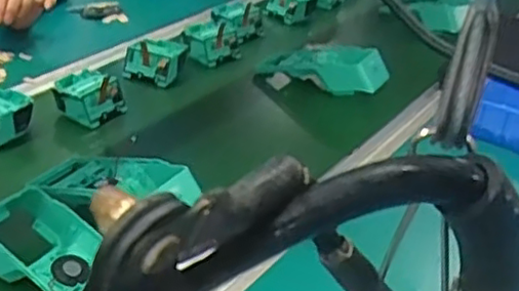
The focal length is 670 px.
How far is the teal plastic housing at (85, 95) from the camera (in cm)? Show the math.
Edge pixels: (57, 107), (120, 83)
Physical size ≈ 8.7 cm
Size in the image = sqrt((120 - 57)^2 + (107 - 83)^2) = 67 px
Depth = focal length * physical size / size in the image = 670 * 8.7 / 67 = 87.0 cm
